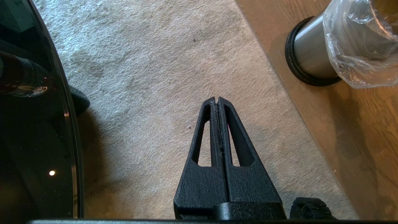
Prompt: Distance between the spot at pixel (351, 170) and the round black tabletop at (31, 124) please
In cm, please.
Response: 83 centimetres

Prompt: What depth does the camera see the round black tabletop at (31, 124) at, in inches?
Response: 8 inches

